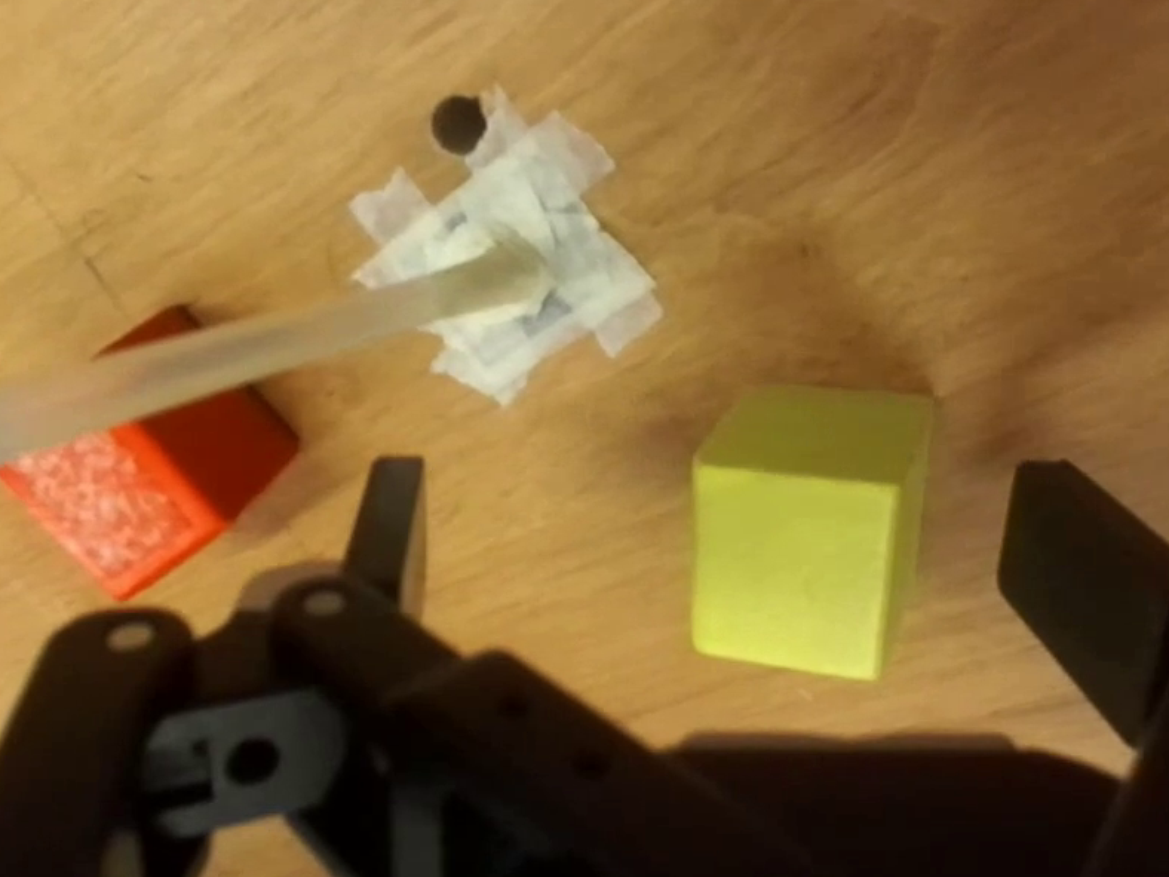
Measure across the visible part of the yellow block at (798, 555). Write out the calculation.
True size ≈ 4.4 cm
Opposite edges: (784, 668), (821, 386)
Apparent size = √((821 - 784)² + (668 - 386)²) = 284 px
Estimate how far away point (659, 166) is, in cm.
16.6
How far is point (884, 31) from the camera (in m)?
0.148
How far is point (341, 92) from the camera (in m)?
0.177
